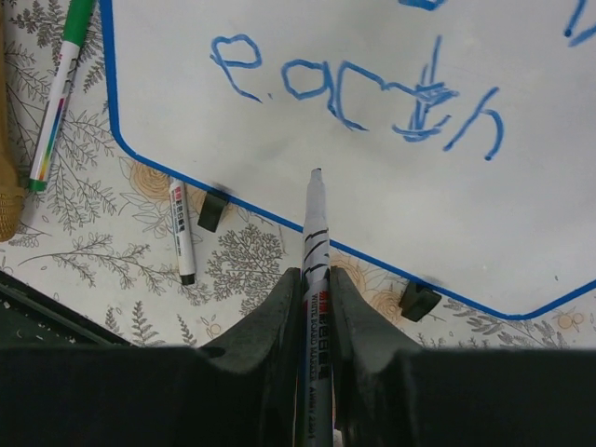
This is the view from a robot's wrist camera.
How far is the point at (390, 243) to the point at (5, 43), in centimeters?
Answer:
28.7 cm
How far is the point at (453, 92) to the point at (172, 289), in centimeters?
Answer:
21.9 cm
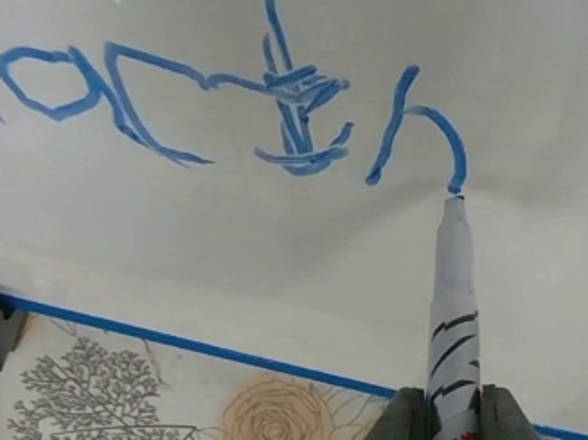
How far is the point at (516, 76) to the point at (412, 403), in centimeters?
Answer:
7.1 cm
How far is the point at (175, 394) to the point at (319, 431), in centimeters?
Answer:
5.4 cm
